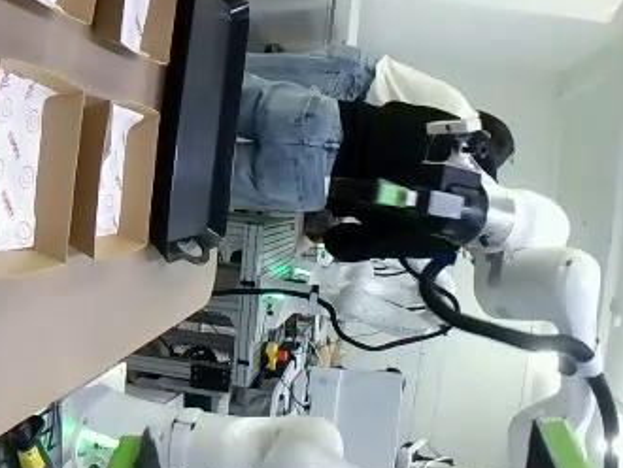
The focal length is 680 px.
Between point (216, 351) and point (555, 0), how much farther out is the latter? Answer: Roughly 6.3 feet
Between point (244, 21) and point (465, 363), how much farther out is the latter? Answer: Roughly 11.3 feet
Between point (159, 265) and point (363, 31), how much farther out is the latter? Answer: Roughly 14.1 feet
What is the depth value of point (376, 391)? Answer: Roughly 9.4 feet
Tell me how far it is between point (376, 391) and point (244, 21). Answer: Roughly 7.0 feet
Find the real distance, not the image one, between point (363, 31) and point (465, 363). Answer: Roughly 8.6 feet
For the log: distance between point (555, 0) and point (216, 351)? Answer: Roughly 11.8 feet
